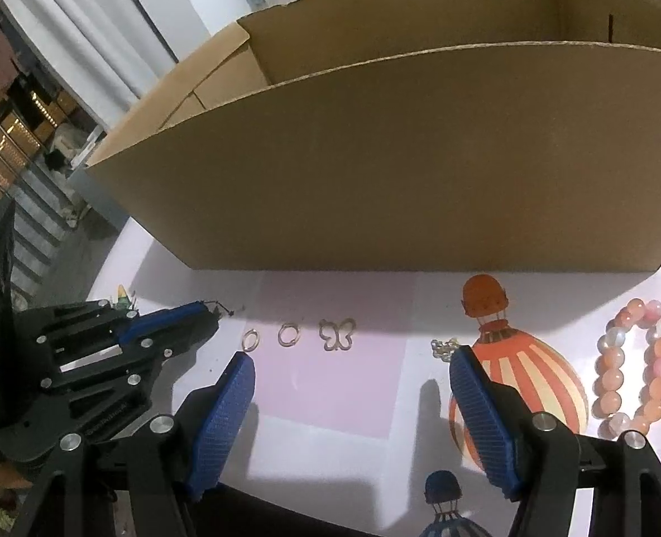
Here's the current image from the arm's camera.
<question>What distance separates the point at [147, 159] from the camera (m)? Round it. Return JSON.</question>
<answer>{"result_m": 0.13}</answer>
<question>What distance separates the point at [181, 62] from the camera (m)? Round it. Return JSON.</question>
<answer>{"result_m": 0.21}</answer>
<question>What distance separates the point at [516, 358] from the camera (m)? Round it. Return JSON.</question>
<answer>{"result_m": 0.13}</answer>
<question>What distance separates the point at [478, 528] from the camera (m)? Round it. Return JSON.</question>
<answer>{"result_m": 0.09}</answer>
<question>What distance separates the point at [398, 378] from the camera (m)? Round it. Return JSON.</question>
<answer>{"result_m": 0.14}</answer>
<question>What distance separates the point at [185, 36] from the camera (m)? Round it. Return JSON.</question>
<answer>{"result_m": 1.34}</answer>
